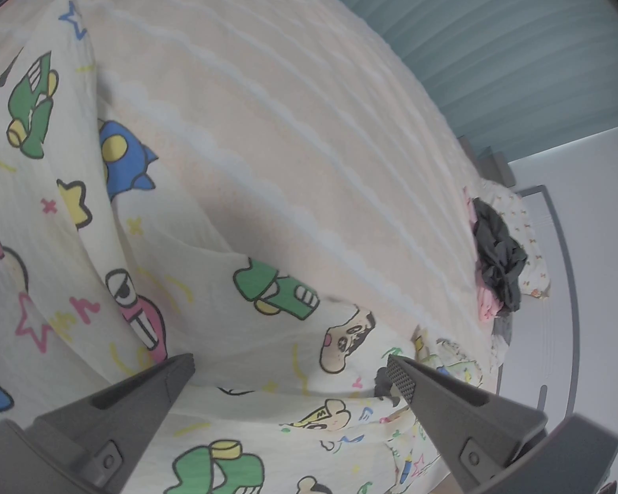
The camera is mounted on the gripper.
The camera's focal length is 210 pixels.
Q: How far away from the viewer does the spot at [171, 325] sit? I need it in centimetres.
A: Roughly 7.4 cm from the viewpoint.
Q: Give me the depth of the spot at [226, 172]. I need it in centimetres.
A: I'd say 11.3 cm.
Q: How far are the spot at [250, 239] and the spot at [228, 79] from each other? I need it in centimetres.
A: The distance is about 13.3 cm.
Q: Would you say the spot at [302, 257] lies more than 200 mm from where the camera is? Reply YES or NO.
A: NO
